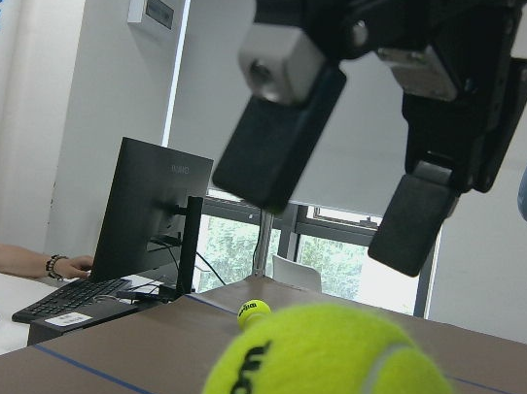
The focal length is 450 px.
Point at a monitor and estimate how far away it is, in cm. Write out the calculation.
Position in the image: (151, 222)
Opposite edges: (142, 272), (170, 149)
Size in pixels = sqrt((170 - 142)^2 + (272 - 149)^2) = 126 px
True size: about 31.4 cm
Distance = focal length * true size / size in pixels = 450 * 31.4 / 126 = 112.1 cm
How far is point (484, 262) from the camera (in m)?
2.195
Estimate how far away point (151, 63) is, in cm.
258.3
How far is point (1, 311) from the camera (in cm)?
105.7
